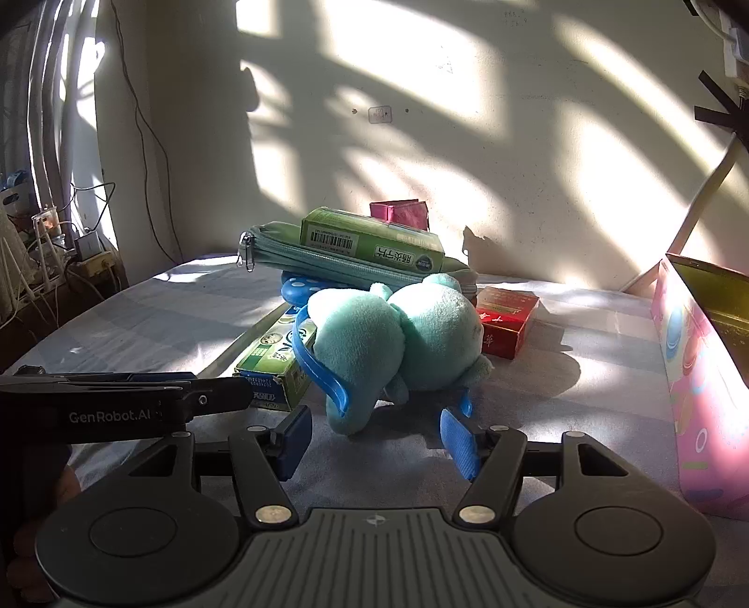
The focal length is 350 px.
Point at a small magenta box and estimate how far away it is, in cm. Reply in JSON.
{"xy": [400, 213], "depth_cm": 37.7}
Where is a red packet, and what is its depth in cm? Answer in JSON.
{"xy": [506, 323], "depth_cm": 25.8}
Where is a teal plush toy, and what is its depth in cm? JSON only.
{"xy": [398, 337], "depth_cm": 19.2}
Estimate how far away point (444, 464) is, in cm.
17.5
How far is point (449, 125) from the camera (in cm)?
37.3
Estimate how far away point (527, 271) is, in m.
0.42
